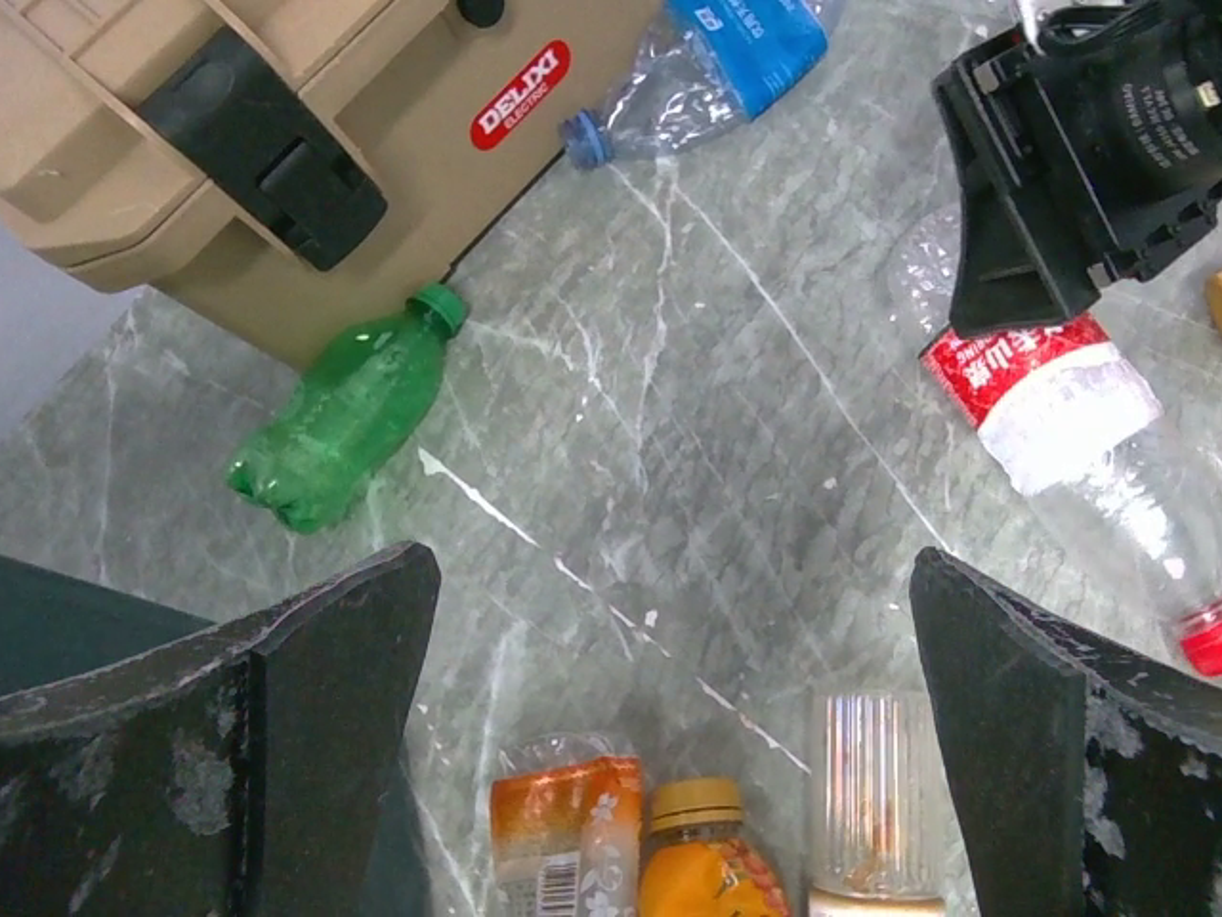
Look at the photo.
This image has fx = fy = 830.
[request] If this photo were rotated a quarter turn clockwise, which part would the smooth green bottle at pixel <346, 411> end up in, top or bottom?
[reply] Top
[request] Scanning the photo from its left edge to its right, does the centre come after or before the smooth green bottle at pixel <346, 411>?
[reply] After
